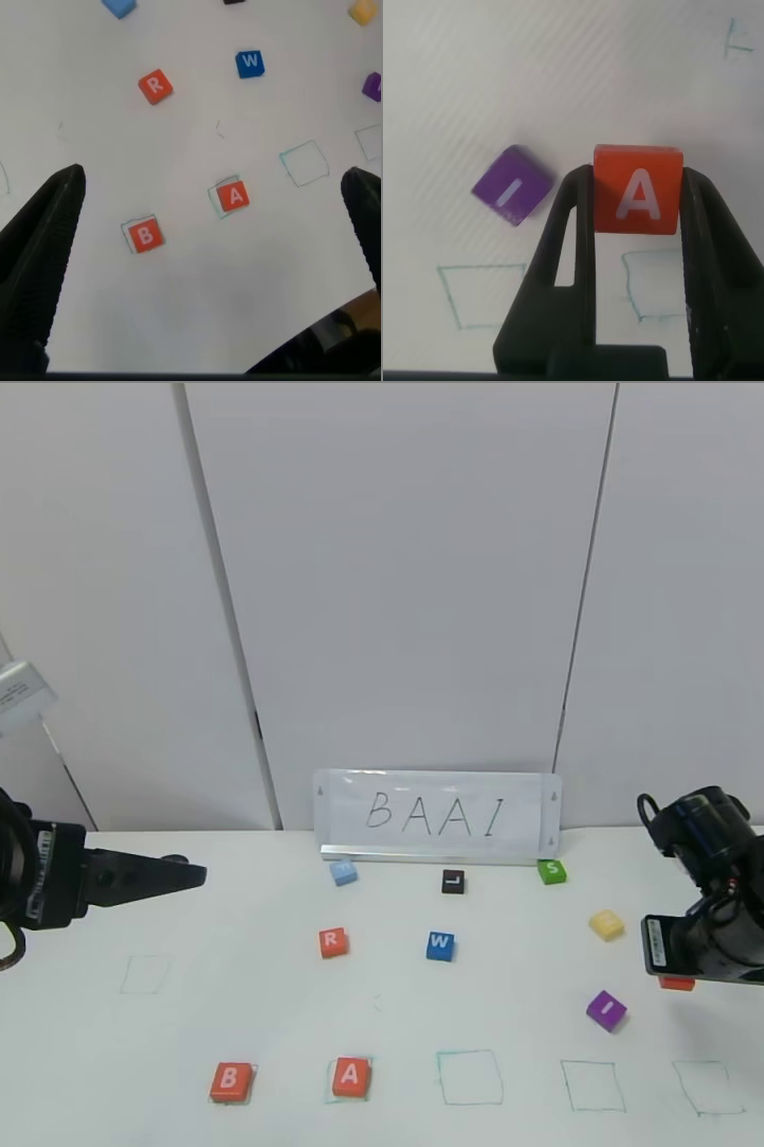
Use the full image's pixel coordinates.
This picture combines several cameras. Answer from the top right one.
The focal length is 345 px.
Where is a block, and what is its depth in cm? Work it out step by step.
Location: (637, 191)
Endpoints: (635, 233), (639, 146)
Size in pixels = sqrt((639 - 635)^2 + (233 - 146)^2) = 87 px
Real size ≈ 3.1 cm
Depth = focal length * real size / size in pixels = 345 * 3.1 / 87 = 12.3 cm
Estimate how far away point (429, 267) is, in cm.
20.4
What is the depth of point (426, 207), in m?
0.192
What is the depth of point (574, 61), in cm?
16.8
